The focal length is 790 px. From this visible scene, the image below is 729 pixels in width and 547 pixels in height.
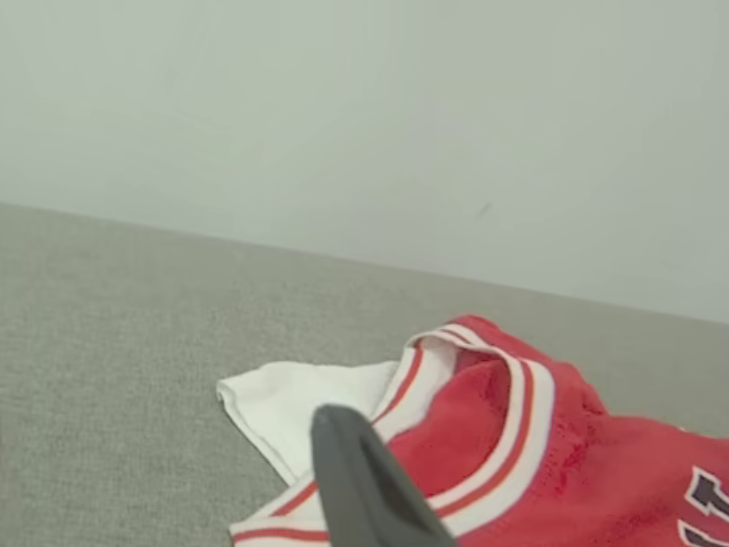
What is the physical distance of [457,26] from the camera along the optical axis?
2.139ft

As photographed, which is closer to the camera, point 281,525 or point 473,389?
point 281,525

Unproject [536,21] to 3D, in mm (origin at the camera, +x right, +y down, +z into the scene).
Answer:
(121, -186, 664)

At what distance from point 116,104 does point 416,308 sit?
12.47 inches

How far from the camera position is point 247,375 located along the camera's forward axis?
316 millimetres

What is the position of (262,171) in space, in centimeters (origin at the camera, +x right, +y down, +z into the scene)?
(-8.3, -8.4, 66.3)

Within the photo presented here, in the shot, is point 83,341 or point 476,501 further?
point 83,341

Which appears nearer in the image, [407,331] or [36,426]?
[36,426]

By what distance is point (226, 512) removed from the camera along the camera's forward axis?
255 mm

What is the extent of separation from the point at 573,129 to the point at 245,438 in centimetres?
49.1

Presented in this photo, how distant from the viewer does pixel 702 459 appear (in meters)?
0.29

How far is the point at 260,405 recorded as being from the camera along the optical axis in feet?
1.00

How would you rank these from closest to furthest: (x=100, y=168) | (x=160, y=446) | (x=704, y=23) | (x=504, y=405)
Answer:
(x=160, y=446)
(x=504, y=405)
(x=100, y=168)
(x=704, y=23)

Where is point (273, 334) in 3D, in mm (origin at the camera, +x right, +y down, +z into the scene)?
(-41, 28, 369)

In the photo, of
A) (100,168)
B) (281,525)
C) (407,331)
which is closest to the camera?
(281,525)

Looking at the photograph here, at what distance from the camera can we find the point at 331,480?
0.10m

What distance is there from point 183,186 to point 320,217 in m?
0.12

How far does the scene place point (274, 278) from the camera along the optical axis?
43.6 centimetres

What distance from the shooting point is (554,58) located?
0.68 m

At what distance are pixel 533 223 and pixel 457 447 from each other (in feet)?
1.54

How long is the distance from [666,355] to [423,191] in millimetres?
269

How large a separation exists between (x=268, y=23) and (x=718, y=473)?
452 millimetres

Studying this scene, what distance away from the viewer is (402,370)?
336 mm
